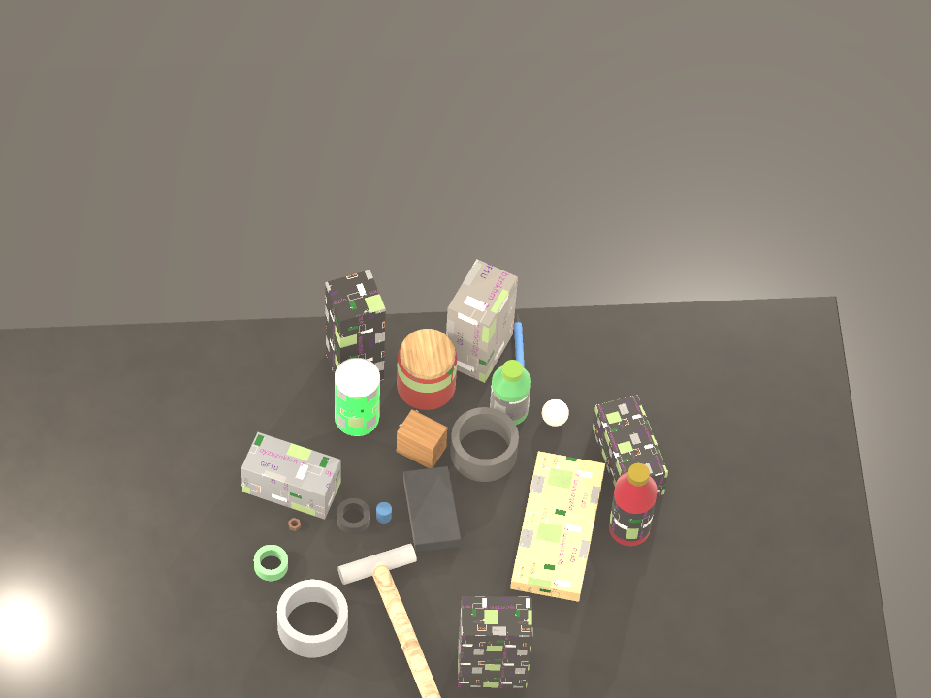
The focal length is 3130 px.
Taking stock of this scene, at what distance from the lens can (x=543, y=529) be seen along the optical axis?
449.1 centimetres

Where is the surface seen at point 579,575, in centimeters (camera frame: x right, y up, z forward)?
(16.2, -32.2, 445.5)

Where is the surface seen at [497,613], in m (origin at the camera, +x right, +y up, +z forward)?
(0.044, -0.360, 4.264)

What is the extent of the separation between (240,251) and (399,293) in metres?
0.310

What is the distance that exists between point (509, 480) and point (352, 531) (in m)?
0.245

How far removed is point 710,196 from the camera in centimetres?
595.0

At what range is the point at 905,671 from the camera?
5.449 metres

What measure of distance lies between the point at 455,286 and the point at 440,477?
52.31 inches

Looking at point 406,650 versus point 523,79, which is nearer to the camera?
point 406,650

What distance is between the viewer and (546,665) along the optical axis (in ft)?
14.468

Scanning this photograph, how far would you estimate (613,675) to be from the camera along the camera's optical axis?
173.45 inches

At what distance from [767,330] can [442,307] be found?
1.200 m

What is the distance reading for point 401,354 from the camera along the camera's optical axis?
14.920 ft

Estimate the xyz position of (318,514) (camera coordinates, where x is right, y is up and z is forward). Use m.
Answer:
(-0.212, -0.238, 4.510)

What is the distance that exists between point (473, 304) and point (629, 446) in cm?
30.4

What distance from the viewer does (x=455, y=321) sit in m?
4.541

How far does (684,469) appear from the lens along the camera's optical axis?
4581mm

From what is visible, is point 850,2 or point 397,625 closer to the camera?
point 397,625

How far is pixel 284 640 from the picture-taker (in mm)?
4398

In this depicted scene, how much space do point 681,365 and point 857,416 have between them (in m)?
1.115

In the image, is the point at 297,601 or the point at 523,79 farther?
the point at 523,79
